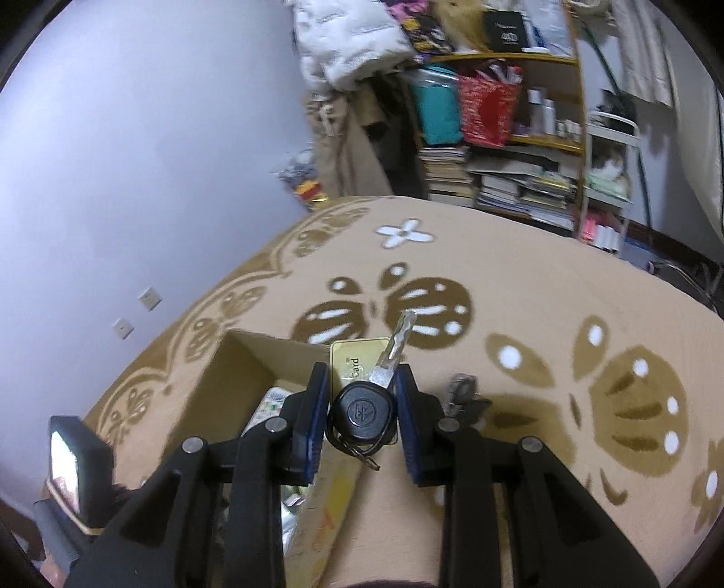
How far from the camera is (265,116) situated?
1046mm

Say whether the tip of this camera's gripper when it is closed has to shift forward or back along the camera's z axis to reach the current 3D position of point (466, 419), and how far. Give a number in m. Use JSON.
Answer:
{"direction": "forward", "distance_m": 0.102}

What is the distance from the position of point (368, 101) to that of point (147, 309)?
4.343 feet

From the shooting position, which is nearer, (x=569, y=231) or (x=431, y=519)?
(x=431, y=519)

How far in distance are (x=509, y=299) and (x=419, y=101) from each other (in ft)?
2.894

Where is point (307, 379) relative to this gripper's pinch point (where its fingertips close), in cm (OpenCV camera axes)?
(-5.8, 4.8, 16.2)

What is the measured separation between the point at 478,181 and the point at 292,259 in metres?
0.871

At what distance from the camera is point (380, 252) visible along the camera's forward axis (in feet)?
1.462

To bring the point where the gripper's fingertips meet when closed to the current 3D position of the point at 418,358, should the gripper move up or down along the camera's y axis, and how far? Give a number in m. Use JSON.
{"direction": "down", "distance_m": 0.027}

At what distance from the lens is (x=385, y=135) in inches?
43.20

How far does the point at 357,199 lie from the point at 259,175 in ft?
2.505

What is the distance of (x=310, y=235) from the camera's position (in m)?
0.581

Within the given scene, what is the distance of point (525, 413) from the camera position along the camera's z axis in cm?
22.3

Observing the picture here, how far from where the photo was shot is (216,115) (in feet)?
2.962

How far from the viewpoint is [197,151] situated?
36.52 inches

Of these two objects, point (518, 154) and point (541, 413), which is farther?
point (518, 154)

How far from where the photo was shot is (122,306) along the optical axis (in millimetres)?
911

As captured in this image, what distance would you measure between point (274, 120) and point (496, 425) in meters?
1.407

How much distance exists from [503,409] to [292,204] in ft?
4.390

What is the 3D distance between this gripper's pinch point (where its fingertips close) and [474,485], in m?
0.083

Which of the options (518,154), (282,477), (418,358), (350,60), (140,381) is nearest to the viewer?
(282,477)

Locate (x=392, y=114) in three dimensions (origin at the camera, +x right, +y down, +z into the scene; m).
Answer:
(0.142, -0.829, 1.040)

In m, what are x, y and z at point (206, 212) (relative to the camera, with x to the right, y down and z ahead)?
(-0.688, -0.395, 1.065)

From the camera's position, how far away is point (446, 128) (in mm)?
851

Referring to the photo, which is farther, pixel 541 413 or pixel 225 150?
pixel 225 150

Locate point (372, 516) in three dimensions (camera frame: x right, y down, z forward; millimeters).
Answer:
(11, 199, 202)

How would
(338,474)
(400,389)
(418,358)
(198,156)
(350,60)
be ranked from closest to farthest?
(400,389)
(338,474)
(418,358)
(350,60)
(198,156)
